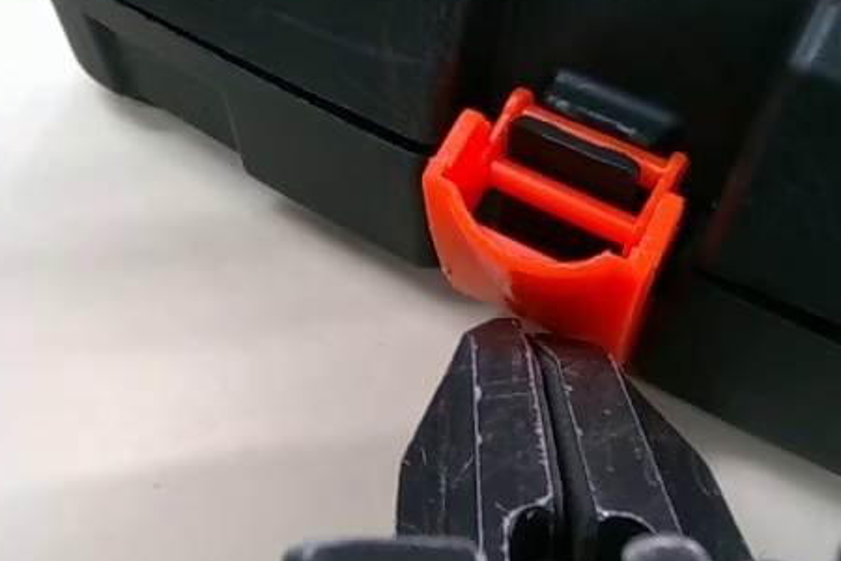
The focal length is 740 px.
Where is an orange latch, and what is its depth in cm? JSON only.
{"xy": [554, 217], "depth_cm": 8.8}
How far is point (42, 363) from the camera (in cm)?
10.3
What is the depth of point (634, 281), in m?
0.080
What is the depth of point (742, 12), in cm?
7.4
